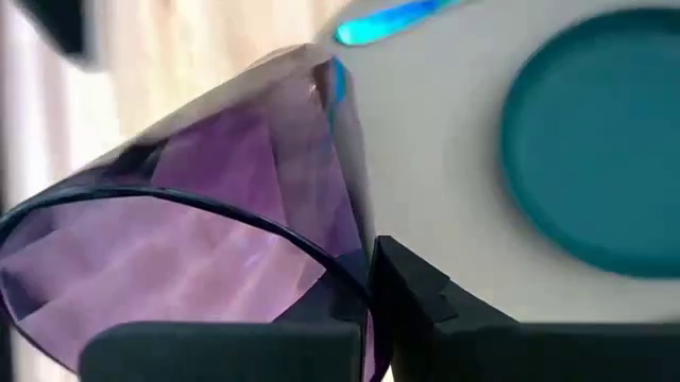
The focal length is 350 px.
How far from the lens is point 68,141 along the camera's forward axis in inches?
14.17

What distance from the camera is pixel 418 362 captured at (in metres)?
0.066

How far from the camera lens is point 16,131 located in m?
0.373

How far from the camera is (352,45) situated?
0.317 meters

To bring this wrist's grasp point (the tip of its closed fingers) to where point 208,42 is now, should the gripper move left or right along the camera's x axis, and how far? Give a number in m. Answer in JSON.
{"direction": "left", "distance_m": 0.144}

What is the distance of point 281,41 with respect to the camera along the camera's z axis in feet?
1.084

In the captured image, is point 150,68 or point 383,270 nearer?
point 383,270

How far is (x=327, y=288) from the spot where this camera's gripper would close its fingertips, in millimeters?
42

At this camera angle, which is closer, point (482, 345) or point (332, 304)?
point (482, 345)

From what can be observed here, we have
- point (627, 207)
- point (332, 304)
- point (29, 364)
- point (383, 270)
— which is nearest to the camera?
point (332, 304)

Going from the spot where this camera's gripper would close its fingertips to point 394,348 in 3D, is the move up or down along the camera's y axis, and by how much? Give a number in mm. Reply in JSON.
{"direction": "down", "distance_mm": 18}

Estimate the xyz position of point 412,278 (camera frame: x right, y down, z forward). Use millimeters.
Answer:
(15, 18, 75)

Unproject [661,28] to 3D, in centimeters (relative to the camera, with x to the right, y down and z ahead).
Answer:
(24.2, -12.7, 25.9)

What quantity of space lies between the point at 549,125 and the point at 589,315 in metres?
0.152

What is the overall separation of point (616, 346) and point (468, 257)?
26.2 cm

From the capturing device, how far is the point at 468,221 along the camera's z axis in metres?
0.286

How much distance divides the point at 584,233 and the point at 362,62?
0.755 ft

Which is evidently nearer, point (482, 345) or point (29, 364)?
point (482, 345)

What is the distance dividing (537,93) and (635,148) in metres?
0.084

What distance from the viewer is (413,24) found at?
31.0cm

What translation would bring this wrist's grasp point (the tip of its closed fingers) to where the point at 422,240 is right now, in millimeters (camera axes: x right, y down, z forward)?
(57, 19, 181)

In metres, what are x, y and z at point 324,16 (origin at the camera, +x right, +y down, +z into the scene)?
(-0.017, -0.170, 0.326)

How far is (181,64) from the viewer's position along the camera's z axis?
0.345m

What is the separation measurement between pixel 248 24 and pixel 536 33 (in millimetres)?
264

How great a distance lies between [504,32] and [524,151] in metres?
0.109

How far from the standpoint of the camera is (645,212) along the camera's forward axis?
255mm

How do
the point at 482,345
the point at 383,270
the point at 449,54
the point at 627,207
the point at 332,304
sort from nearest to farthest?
the point at 482,345, the point at 332,304, the point at 383,270, the point at 627,207, the point at 449,54
